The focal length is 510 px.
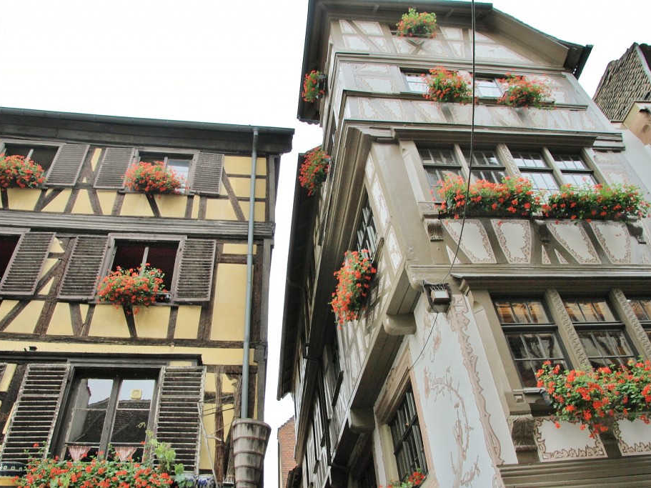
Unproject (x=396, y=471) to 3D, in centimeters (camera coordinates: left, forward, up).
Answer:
(-119, 853, -380)

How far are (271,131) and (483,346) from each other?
8443 mm

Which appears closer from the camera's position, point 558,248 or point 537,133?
point 558,248

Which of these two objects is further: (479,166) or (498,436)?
(479,166)

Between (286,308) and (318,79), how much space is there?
7360mm

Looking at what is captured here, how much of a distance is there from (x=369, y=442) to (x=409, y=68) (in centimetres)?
788

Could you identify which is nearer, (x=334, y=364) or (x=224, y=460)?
(x=224, y=460)

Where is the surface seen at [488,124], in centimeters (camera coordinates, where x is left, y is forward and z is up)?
(-309, 969, 226)

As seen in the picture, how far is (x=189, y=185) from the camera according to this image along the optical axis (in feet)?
38.2

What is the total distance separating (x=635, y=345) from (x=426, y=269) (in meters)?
2.73

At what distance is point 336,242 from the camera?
1067cm

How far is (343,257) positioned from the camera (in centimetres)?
1082

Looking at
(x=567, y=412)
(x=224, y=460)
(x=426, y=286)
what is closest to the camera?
(x=567, y=412)

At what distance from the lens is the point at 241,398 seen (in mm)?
8522

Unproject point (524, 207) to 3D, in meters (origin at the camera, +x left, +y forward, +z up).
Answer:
(-2.86, 7.37, 0.53)

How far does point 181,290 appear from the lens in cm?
976

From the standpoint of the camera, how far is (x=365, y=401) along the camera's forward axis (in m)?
9.57

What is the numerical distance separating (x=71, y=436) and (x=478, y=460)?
20.1 feet

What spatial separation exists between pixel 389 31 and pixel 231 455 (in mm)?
10041

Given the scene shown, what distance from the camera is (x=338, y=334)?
11815 mm

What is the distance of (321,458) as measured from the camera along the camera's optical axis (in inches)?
543

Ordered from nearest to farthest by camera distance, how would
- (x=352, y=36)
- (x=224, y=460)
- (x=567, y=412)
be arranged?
(x=567, y=412), (x=224, y=460), (x=352, y=36)

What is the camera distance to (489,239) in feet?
23.6
